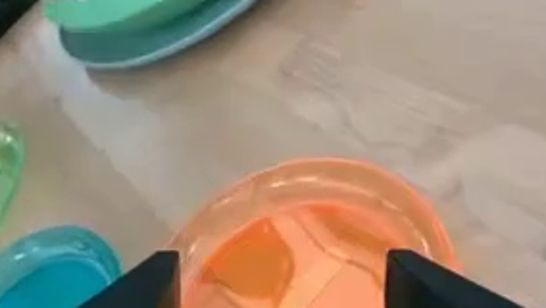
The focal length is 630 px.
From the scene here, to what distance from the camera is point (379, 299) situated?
261 mm

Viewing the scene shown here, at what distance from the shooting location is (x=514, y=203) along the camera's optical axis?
26.1 cm

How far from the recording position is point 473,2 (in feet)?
1.12

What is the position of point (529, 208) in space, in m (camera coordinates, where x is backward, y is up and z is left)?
(-0.257, -0.022, -0.101)

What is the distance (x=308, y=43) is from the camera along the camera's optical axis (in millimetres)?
386

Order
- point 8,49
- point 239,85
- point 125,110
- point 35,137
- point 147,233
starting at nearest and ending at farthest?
1. point 147,233
2. point 239,85
3. point 125,110
4. point 35,137
5. point 8,49

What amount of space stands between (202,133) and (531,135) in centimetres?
18.7

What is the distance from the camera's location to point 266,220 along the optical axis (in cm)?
31.5

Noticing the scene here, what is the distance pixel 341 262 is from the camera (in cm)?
28.0

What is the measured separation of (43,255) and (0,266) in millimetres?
34

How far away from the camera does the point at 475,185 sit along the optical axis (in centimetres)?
27.4

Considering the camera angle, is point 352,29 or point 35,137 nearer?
point 352,29

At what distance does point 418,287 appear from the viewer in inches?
3.64

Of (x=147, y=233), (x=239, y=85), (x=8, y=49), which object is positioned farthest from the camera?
(x=8, y=49)

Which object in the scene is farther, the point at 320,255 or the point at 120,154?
the point at 120,154

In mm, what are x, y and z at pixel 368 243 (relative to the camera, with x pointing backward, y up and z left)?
(-279, -40, -41)

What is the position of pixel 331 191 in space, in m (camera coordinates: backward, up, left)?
(-0.303, -0.018, -0.027)

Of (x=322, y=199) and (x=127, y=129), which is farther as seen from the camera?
(x=127, y=129)

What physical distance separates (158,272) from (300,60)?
0.980 ft

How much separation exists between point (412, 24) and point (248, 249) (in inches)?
6.06

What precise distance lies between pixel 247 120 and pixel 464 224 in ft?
0.49

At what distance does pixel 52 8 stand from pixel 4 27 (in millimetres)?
169

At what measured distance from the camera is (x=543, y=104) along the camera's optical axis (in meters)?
0.28
